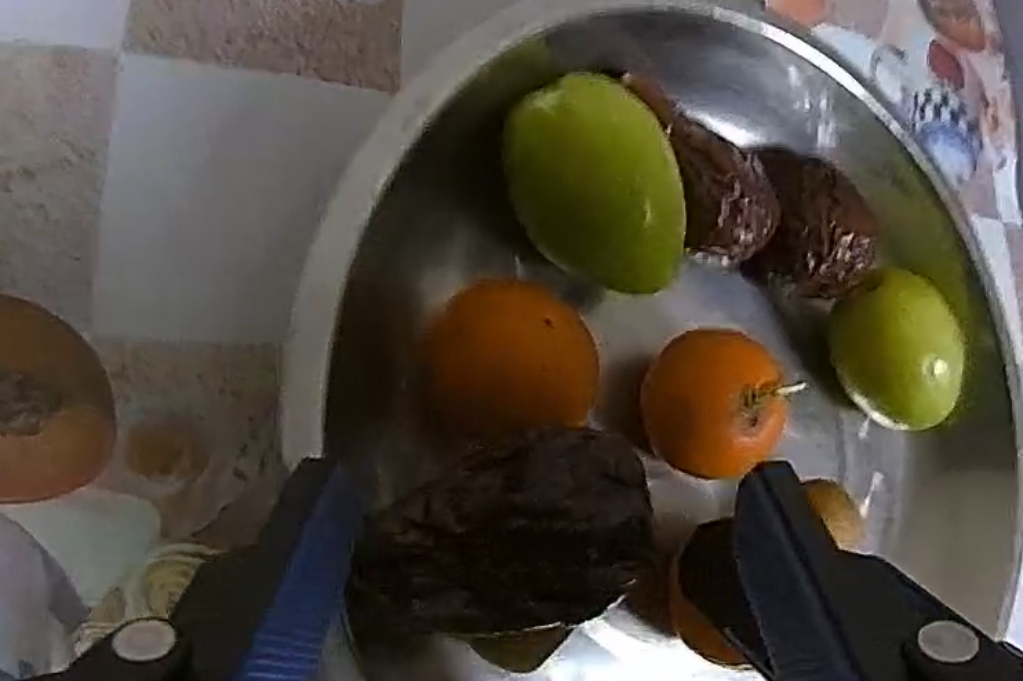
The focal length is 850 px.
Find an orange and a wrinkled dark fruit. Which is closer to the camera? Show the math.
Orange: pixel (509, 356), depth ≈ 16.3 cm
Wrinkled dark fruit: pixel (532, 531), depth ≈ 14.1 cm
Depths: 14.1 < 16.3
Closer to the camera: wrinkled dark fruit
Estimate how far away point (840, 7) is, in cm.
29.0
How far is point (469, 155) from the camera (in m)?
0.185
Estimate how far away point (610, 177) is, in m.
0.181
